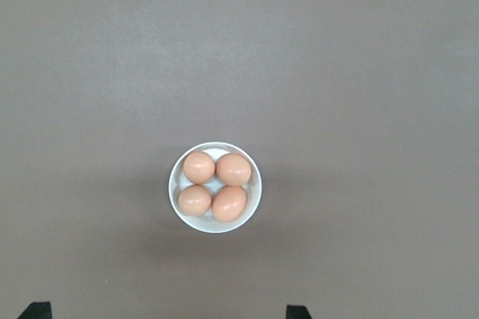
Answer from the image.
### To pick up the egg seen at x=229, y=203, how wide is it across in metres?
Close to 0.043 meters.

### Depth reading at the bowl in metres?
I'd estimate 0.530 meters.

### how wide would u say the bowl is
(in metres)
The bowl: about 0.122 meters.

